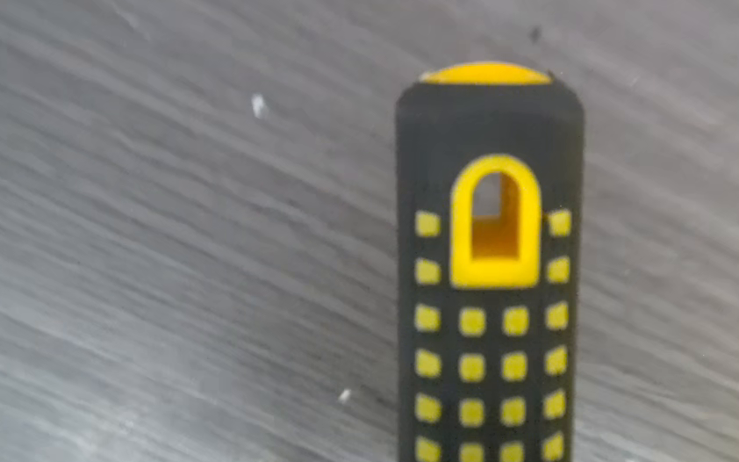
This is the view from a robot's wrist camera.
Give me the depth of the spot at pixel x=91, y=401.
12.7 centimetres
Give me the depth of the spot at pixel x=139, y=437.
12.7 centimetres
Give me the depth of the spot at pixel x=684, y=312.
12.0 centimetres
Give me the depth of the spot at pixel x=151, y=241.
12.3 centimetres
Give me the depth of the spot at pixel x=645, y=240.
11.9 centimetres
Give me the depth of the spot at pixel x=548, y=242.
7.0 centimetres
